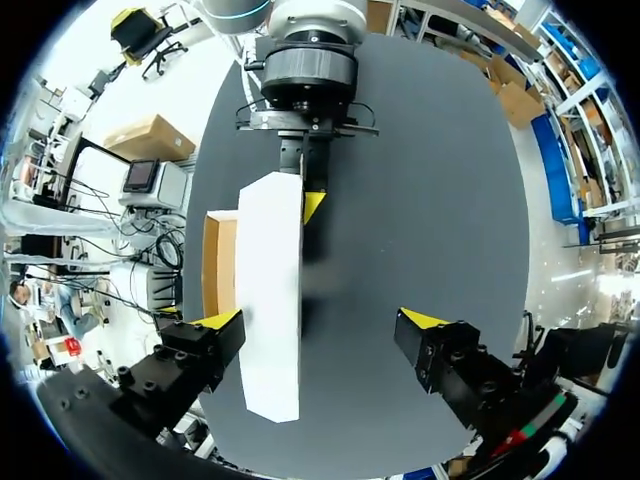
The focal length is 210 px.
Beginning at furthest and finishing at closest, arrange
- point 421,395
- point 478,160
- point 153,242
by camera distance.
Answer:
1. point 153,242
2. point 478,160
3. point 421,395

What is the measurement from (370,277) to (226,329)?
0.814 feet

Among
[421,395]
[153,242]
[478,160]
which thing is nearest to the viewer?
[421,395]

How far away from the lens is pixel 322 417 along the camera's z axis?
0.286 m

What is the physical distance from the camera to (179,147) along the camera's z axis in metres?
0.979

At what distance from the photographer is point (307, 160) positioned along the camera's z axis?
0.190 m

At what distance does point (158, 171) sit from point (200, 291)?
90.4 centimetres

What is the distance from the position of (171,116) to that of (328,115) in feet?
6.079

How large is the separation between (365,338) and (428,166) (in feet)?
0.990

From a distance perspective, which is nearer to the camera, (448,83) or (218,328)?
(218,328)

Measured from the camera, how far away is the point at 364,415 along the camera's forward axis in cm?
28.4

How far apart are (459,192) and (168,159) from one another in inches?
59.23

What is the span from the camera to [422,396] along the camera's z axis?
0.926 feet

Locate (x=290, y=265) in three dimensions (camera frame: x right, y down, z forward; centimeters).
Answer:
(-1.9, 1.5, 12.5)

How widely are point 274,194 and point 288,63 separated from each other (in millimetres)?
85

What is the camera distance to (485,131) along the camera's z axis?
31.5 cm

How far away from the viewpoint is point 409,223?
1.009ft

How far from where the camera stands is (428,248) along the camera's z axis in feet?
0.996

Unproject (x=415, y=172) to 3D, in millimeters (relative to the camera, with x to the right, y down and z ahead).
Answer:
(154, -113, 313)

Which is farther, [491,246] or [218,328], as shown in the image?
[491,246]

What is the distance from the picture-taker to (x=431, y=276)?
0.300 metres

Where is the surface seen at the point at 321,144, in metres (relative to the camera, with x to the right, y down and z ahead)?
(-0.001, -0.091, 0.186)

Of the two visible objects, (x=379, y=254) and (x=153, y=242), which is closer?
(x=379, y=254)
